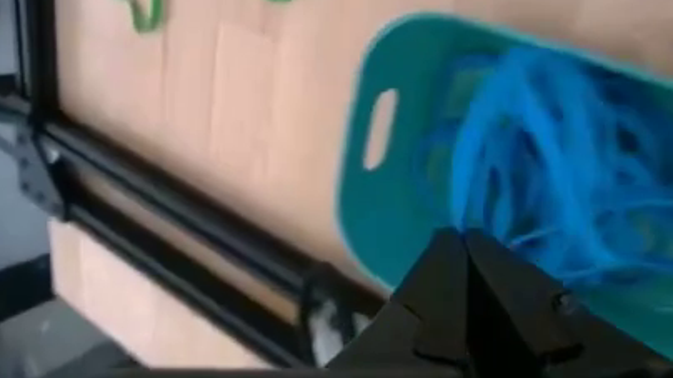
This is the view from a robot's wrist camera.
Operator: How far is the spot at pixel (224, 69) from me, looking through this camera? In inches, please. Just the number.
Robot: 12.5
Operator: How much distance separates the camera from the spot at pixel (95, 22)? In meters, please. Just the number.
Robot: 0.381
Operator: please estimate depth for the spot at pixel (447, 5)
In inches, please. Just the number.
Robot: 8.8
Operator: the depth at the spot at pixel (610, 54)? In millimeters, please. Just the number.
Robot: 188
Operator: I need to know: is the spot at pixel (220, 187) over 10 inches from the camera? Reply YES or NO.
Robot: YES
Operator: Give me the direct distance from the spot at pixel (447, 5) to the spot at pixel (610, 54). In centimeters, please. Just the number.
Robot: 7.1
